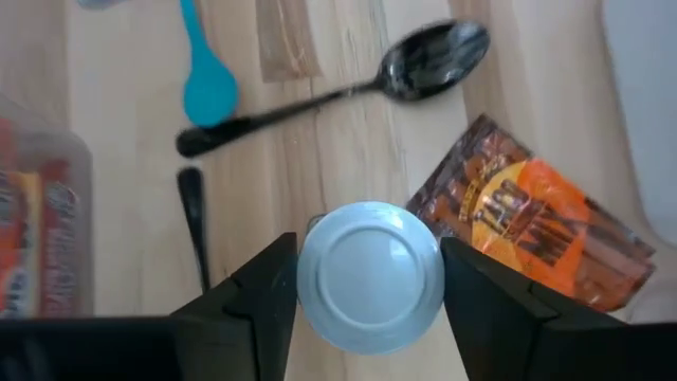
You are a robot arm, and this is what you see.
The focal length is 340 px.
[request] I need to know which is nearer the camera, the black spoon at 350,90 or the round pale-blue lid at 368,277. Format: JSON
[reply] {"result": "round pale-blue lid"}
[request] Which is further off, the surface at 39,315 or the blue spoon at 207,78? Format: JSON
[reply] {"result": "blue spoon at 207,78"}
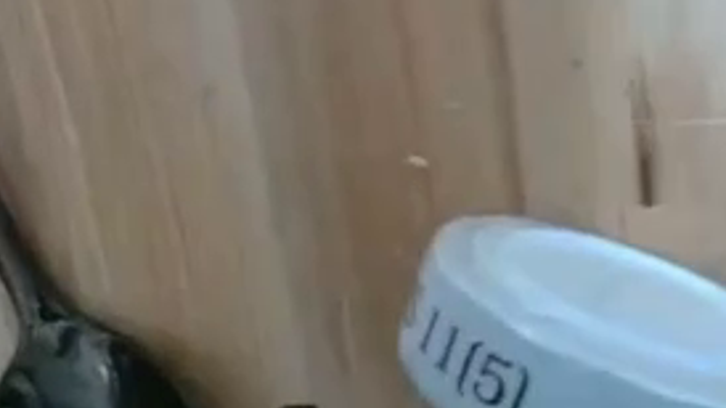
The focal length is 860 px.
[request] I need to know which is nearer the camera, the surface at 282,290 or the surface at 483,364. Format: JSON
[reply] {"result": "surface at 483,364"}
[request] Which is further off, the surface at 207,64 or the white lid at 608,361? Format: JSON
[reply] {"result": "surface at 207,64"}
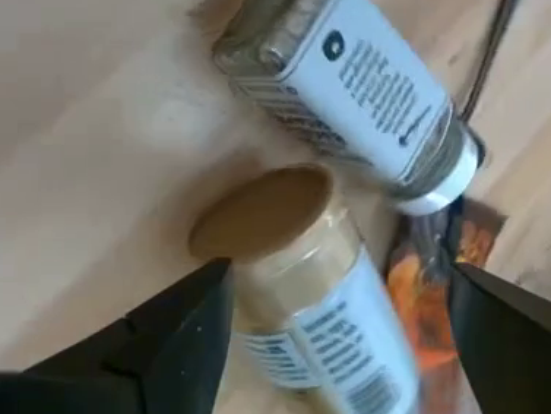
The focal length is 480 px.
[request] I need to know which is nearer the camera, the orange packet at 423,306 or the surface at 518,294. Format: JSON
[reply] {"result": "surface at 518,294"}
[request] Which is further off, the surface at 461,104 or the surface at 314,302? Format: JSON
[reply] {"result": "surface at 461,104"}
